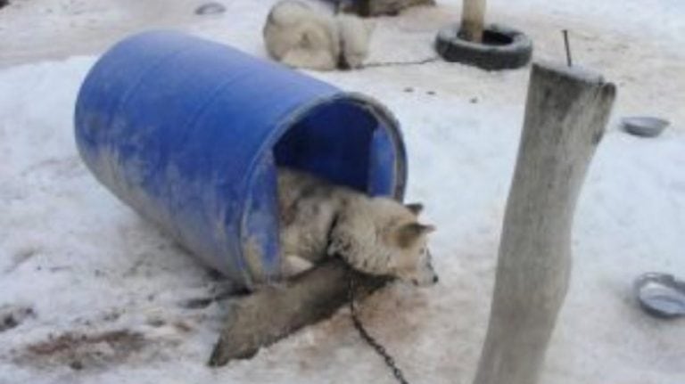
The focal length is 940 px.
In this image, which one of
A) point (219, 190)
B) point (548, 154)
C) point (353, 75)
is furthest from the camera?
point (353, 75)

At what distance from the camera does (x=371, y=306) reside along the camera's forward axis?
4.78 m

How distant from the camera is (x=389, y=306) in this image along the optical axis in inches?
189

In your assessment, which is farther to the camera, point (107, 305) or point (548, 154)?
point (107, 305)

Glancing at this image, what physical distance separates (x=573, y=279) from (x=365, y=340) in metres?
1.34

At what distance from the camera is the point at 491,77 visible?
8039mm

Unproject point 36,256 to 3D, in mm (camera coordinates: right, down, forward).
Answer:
(-1679, 352, 5125)

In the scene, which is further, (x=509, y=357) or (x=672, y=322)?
(x=672, y=322)

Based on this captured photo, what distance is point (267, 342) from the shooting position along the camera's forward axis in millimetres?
4414

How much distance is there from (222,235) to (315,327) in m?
0.67

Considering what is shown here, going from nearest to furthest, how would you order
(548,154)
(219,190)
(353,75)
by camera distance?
(548,154)
(219,190)
(353,75)

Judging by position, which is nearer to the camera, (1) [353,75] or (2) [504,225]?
(2) [504,225]

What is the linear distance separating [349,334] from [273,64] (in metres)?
1.43

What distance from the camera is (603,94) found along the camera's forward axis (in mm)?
2947

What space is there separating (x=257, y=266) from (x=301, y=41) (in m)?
3.79

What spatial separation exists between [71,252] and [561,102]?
3.17 m

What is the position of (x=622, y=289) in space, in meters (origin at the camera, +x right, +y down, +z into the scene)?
(1.51, 0.53, 5.06)

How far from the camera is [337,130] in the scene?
17.3 feet

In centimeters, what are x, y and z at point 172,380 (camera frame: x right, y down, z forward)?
(-75, 84, 414)

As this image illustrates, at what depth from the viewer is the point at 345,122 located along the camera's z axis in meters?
5.20

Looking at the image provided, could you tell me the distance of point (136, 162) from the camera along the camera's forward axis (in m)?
4.70

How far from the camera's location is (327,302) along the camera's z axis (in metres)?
4.64

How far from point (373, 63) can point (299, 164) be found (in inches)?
117
